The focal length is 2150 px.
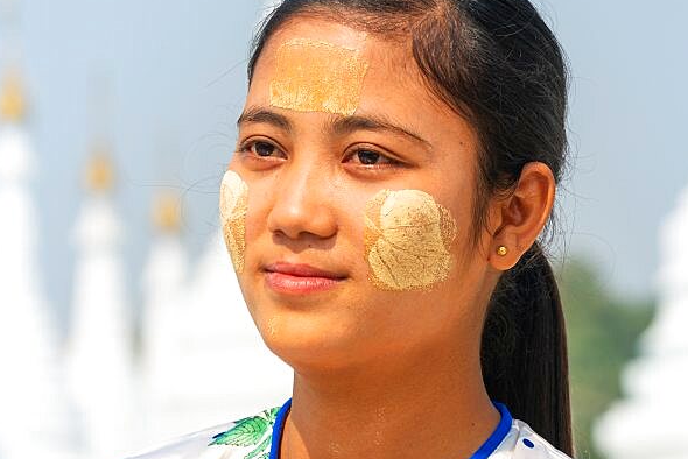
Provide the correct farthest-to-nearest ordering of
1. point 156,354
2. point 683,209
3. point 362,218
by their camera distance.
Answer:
point 156,354, point 683,209, point 362,218

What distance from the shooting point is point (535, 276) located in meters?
2.99

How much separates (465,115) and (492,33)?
132mm

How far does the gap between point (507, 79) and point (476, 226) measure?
0.19 m

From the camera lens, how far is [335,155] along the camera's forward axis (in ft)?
8.58

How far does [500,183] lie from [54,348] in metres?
29.4

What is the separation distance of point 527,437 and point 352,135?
437 mm

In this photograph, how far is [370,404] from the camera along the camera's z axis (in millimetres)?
2664

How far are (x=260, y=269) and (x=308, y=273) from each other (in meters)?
0.07

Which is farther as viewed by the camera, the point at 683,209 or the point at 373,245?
the point at 683,209

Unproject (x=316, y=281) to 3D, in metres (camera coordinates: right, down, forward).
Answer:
(-0.03, 0.06, 2.58)

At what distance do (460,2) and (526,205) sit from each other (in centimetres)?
27

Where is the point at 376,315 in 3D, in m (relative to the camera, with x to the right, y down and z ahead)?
(0.04, 0.10, 2.60)

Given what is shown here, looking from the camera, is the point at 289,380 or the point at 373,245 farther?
the point at 289,380

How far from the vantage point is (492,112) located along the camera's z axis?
2.66m

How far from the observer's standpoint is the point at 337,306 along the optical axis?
2.58 metres

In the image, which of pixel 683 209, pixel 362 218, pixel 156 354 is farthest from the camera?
pixel 156 354

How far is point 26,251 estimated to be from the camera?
103 feet

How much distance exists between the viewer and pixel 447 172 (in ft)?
8.61

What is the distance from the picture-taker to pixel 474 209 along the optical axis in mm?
2669

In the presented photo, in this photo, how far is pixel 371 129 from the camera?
2602mm

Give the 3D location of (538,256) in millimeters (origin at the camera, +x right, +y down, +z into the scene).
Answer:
(268, 38, 2973)

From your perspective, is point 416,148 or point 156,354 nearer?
point 416,148
